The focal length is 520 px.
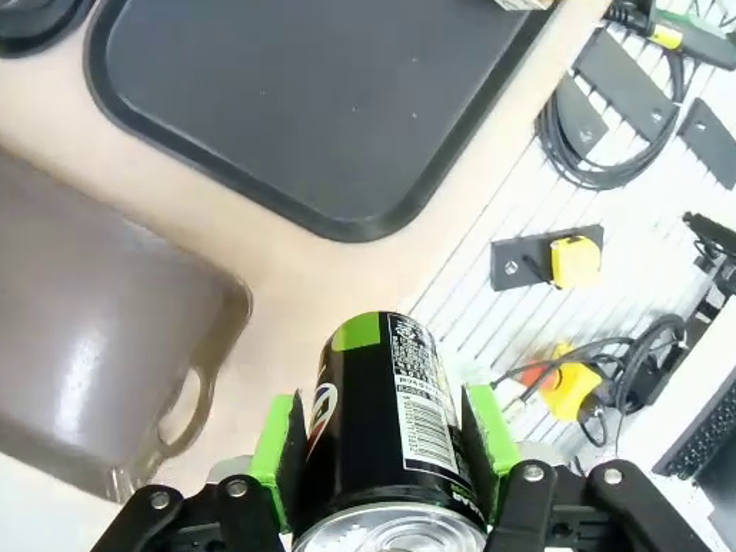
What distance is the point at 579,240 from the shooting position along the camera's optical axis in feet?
1.881

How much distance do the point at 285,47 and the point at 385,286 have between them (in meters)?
0.196

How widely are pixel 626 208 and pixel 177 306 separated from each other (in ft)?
1.767

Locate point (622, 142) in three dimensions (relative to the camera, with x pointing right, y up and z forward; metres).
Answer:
(0.305, 0.158, 0.556)

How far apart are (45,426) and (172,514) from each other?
413 mm

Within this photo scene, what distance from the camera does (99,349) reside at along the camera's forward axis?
381mm

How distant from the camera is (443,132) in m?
0.360

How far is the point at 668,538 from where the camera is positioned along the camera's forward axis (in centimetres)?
8.0

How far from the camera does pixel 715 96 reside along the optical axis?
1.818 ft

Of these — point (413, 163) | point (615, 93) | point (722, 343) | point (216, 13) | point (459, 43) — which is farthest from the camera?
point (722, 343)

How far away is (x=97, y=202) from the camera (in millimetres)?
331

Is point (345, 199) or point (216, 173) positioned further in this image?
point (345, 199)

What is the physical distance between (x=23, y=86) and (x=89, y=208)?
0.101 metres

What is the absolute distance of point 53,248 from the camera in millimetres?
337

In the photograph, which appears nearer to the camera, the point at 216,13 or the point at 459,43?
the point at 216,13

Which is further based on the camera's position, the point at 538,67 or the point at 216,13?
the point at 538,67

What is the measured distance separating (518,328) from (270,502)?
0.580 metres

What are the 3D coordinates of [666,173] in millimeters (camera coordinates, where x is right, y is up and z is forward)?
(393, 132, 595)

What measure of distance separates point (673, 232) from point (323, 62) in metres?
0.567

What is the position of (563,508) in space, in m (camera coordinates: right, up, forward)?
(0.043, -0.052, 0.102)

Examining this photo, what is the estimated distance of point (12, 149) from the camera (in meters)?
0.299

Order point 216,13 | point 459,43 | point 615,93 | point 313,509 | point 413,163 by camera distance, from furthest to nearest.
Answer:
point 615,93, point 413,163, point 459,43, point 216,13, point 313,509

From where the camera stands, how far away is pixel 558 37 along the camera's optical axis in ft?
1.118
